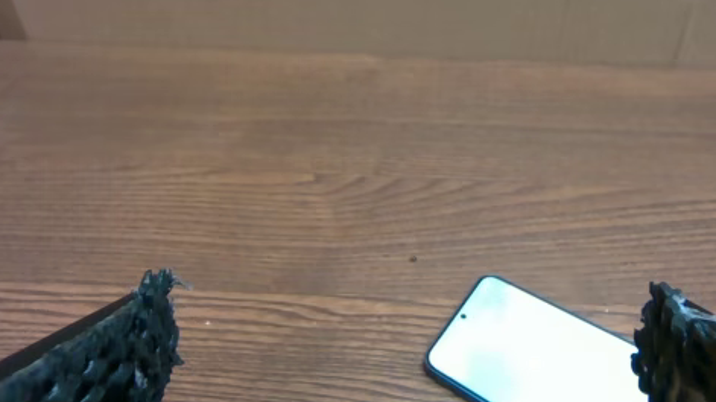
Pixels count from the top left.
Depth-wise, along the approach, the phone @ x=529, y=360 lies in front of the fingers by 11 cm.
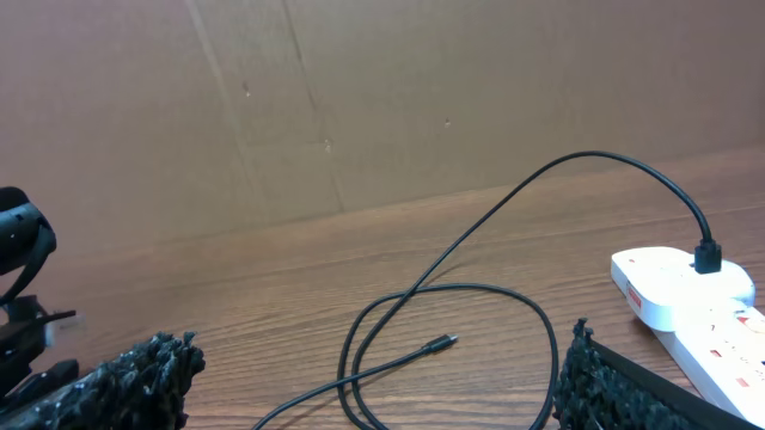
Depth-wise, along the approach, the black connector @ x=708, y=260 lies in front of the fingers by 15 cm.
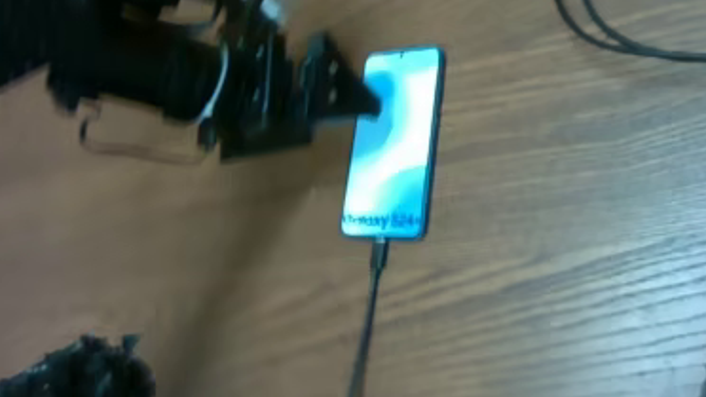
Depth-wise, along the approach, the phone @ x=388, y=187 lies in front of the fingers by 36 cm.
